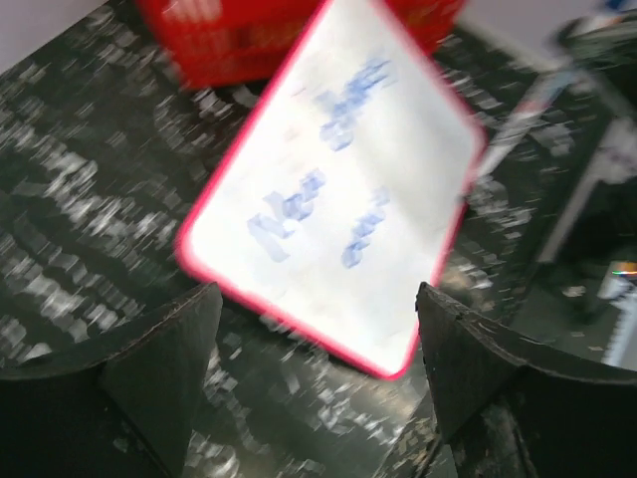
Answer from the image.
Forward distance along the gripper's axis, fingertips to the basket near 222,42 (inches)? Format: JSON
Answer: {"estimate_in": 16.2}
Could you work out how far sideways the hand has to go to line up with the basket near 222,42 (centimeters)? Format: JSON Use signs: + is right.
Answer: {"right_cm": -12.1}
